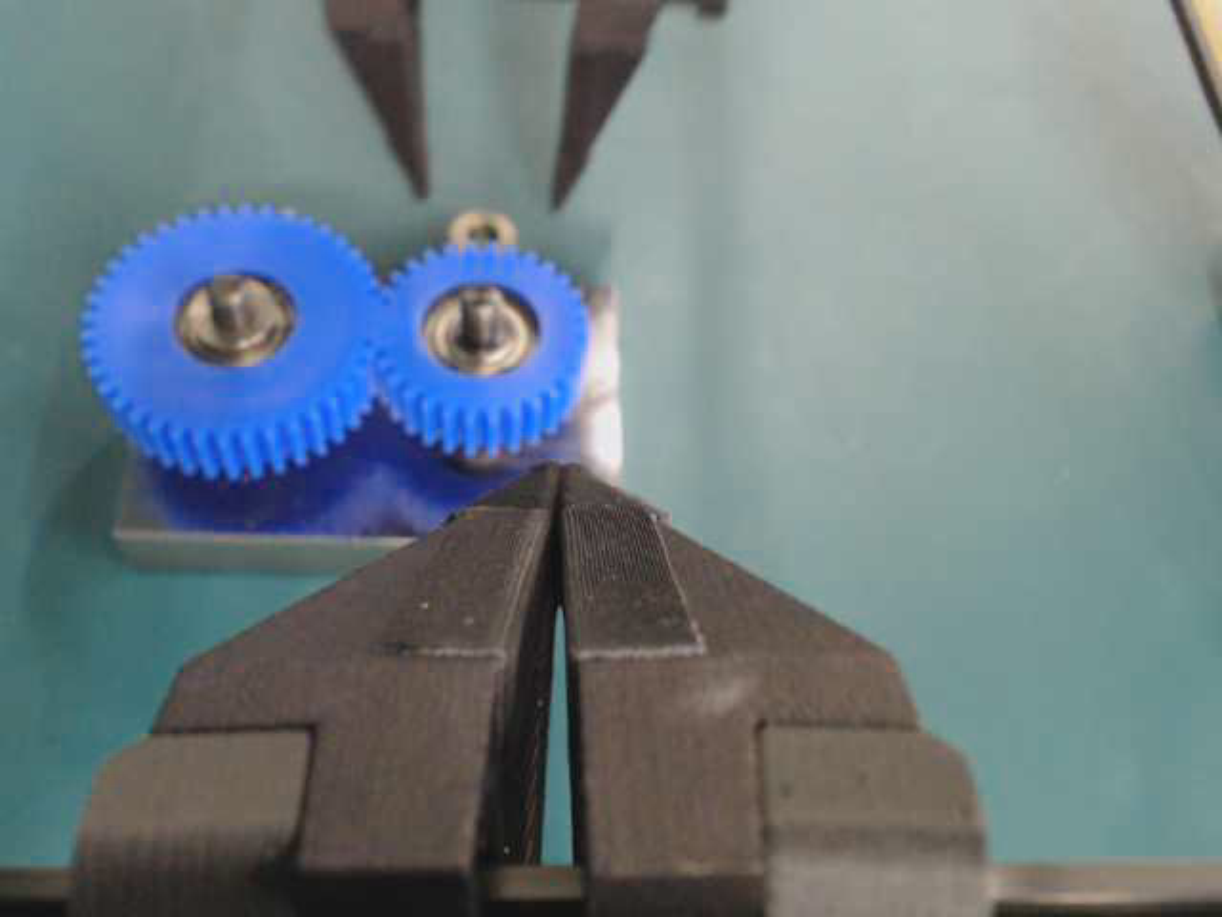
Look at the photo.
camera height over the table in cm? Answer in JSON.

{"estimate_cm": 35.7}

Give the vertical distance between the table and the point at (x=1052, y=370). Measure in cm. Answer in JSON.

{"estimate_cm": 0.0}

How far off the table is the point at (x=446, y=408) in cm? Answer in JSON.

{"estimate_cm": 6.7}

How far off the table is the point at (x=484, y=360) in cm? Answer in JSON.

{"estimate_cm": 6.7}

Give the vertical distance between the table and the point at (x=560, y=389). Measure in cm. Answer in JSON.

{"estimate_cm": 6.4}

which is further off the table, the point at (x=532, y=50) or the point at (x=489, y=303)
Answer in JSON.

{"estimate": "point at (x=489, y=303)"}

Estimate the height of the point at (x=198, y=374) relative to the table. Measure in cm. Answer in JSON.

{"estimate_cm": 6.7}

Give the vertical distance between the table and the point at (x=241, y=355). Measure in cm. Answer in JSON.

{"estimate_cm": 6.8}

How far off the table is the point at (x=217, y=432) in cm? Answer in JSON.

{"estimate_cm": 6.6}

